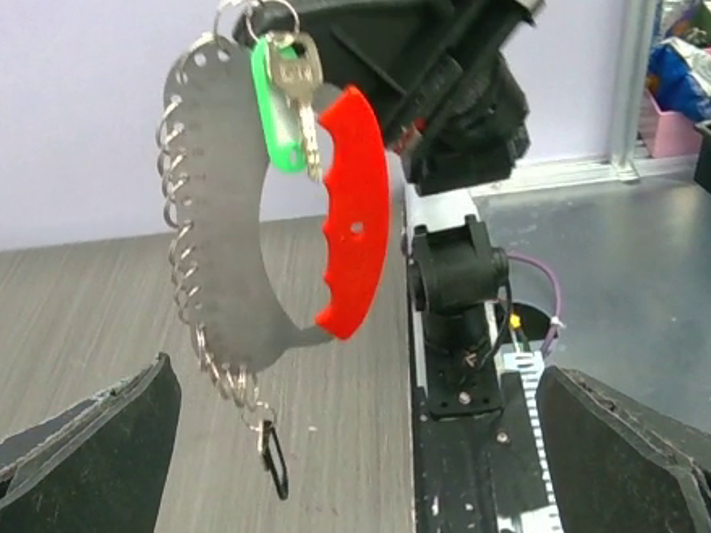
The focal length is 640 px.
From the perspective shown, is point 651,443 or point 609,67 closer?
point 651,443

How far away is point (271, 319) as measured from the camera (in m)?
0.27

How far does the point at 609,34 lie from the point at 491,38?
1.842ft

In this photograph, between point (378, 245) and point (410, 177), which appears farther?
point (410, 177)

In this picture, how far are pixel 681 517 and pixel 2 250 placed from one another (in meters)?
1.06

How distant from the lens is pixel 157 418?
0.13m

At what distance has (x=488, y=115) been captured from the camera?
34.4cm

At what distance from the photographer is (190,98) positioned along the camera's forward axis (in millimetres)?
227

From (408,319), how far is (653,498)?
61.5cm

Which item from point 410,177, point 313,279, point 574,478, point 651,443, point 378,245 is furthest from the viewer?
point 313,279

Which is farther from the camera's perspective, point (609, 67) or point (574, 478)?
point (609, 67)

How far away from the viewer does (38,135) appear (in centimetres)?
85.6

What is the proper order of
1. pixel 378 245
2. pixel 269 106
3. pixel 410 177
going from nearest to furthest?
1. pixel 269 106
2. pixel 378 245
3. pixel 410 177

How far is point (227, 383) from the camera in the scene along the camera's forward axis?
270 mm

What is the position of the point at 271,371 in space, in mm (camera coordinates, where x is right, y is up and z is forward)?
(-90, -113, 678)

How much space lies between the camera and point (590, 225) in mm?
769

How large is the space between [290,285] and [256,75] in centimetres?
56.0

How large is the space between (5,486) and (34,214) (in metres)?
0.96

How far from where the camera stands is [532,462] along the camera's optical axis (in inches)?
21.41

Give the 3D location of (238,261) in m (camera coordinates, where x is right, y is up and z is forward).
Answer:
(-0.046, 0.002, 0.252)

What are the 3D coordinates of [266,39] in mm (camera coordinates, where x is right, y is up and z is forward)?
(-31, 78, 225)

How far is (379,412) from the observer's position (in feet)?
2.02

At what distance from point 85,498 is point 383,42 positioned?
0.707ft
